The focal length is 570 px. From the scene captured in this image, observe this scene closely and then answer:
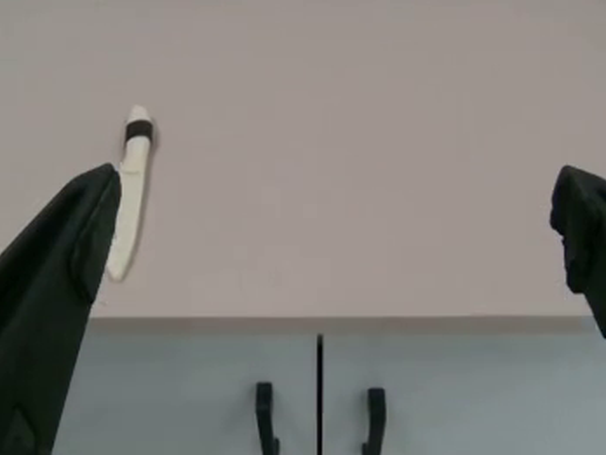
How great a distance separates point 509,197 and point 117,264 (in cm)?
28.1

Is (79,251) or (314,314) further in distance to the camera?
(314,314)

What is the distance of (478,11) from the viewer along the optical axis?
636 millimetres

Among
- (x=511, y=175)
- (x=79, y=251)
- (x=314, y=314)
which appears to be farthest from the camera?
(x=511, y=175)

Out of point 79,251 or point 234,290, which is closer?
point 79,251

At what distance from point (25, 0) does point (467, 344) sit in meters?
0.647

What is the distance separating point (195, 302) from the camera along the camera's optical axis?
1.173ft

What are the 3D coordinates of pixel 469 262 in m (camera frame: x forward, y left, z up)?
(0.376, -0.110, -0.023)

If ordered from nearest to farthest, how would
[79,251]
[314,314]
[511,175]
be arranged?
[79,251]
[314,314]
[511,175]

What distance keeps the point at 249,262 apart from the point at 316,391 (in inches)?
4.82

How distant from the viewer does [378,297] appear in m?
0.357

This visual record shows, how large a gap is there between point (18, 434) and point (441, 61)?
542 millimetres

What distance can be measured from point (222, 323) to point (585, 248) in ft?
0.889

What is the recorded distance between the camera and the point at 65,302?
95 mm

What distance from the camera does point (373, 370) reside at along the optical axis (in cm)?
40.5

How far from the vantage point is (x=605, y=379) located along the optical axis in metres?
0.405

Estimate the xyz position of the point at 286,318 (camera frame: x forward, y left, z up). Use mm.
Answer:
(349, 10, -55)

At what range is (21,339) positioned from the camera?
7.9cm

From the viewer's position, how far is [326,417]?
0.458m

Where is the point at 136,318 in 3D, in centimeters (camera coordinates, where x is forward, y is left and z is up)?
(35.1, 10.2, -5.6)

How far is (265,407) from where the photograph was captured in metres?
0.419

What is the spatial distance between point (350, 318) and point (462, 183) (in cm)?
15.0

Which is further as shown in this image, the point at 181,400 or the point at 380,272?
the point at 181,400
